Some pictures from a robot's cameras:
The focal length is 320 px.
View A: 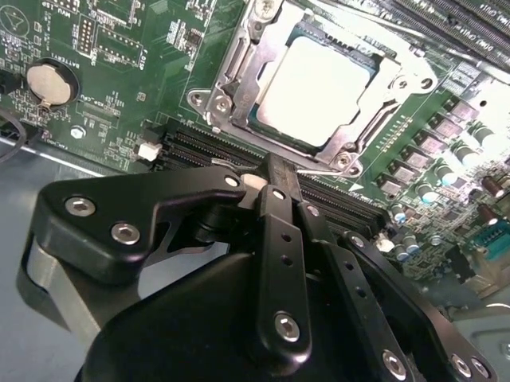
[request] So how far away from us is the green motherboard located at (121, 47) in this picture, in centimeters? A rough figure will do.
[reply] 14 cm.
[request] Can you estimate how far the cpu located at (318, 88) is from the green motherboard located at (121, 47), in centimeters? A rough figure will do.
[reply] 9 cm.
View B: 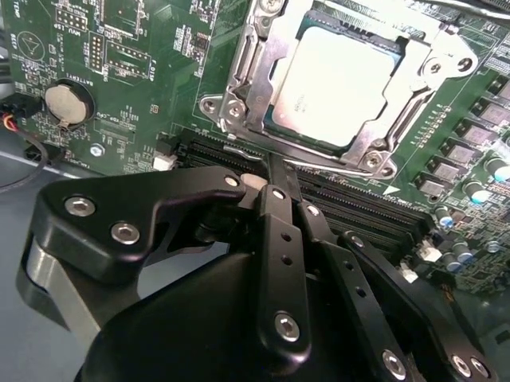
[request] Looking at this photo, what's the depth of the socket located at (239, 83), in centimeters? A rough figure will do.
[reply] 14 cm.
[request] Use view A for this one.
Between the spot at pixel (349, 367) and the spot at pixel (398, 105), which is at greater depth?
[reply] The spot at pixel (398, 105).
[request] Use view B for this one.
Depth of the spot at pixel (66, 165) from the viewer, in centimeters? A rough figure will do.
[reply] 18 cm.
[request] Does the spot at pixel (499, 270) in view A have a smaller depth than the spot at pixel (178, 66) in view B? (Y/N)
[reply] N.
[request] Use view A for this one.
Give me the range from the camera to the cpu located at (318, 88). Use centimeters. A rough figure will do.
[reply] 14 cm.
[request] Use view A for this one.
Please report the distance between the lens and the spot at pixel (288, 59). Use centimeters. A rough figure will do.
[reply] 14 cm.
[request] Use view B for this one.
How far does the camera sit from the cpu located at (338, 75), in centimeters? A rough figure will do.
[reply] 13 cm.
